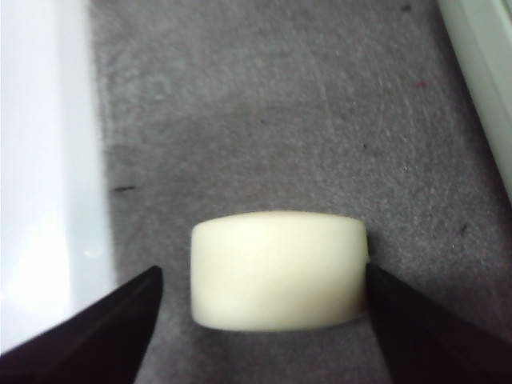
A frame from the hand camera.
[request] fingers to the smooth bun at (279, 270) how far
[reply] Around 21 mm.
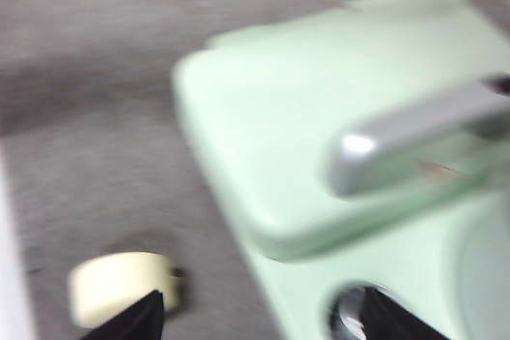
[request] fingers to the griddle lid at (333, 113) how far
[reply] Around 193 mm.
